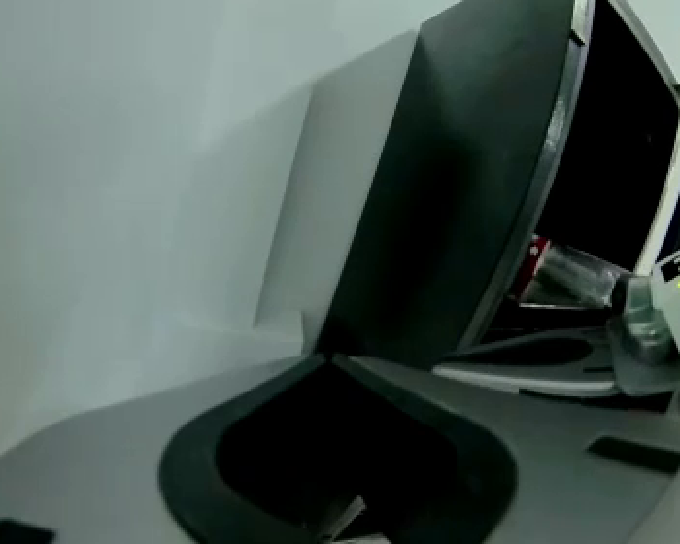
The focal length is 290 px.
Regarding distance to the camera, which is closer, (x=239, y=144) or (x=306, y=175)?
(x=239, y=144)

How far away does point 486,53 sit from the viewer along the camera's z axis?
0.934ft

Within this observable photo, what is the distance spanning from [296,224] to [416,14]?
0.49 meters

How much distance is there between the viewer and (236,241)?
481mm

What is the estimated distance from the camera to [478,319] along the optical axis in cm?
29.1

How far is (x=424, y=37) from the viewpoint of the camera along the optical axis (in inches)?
16.71

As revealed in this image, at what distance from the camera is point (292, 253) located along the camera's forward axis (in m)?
0.60

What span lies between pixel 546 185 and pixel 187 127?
0.44 m

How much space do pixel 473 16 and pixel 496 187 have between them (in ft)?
0.91

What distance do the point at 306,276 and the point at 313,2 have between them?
51.9 cm

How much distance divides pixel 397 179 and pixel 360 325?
26.2cm

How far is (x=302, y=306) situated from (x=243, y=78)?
0.48 metres

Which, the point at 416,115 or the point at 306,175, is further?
the point at 306,175

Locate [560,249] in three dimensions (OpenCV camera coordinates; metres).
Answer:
(0.365, -0.024, 0.427)

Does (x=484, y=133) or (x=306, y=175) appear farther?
(x=306, y=175)

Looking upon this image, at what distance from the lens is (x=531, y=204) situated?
0.24 metres

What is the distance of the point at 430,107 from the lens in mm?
400

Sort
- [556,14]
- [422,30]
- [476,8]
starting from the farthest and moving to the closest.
[422,30], [476,8], [556,14]

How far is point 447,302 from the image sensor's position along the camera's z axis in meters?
0.33

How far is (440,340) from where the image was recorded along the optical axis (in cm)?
33.3

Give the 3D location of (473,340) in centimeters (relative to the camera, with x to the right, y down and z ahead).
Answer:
(14.0, 7.6, 30.1)

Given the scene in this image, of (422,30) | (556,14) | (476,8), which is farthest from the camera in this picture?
(422,30)

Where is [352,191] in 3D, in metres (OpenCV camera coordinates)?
(0.026, -0.160, 0.567)
